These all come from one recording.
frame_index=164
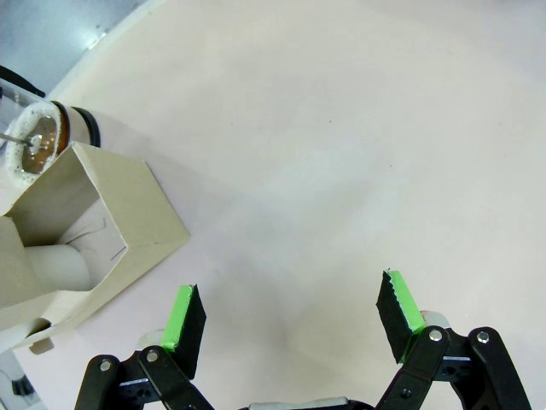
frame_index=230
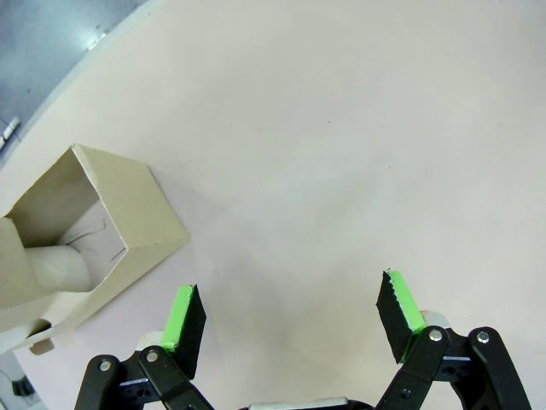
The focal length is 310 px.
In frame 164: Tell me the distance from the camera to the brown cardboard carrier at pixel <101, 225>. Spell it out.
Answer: Twenty-seven centimetres
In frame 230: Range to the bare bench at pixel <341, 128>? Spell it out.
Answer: Twenty-four centimetres
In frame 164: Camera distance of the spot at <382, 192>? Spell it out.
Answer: Twenty-three centimetres
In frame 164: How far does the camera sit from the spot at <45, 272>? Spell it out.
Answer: Twenty-one centimetres
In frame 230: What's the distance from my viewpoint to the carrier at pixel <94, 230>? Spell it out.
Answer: Twenty-seven centimetres
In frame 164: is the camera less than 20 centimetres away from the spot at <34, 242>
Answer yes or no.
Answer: No
